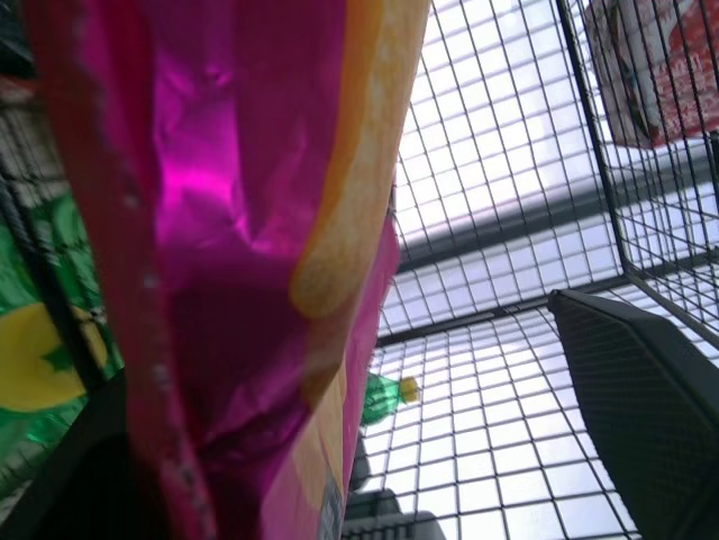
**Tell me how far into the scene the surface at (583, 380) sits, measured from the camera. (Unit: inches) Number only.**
3.5

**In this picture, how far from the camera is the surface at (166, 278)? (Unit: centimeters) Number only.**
5.4

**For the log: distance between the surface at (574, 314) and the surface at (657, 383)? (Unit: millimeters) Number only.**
27

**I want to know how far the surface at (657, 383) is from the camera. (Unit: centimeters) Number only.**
6.5

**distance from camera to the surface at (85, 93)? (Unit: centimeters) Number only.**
5.2

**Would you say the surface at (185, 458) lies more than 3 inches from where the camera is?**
no

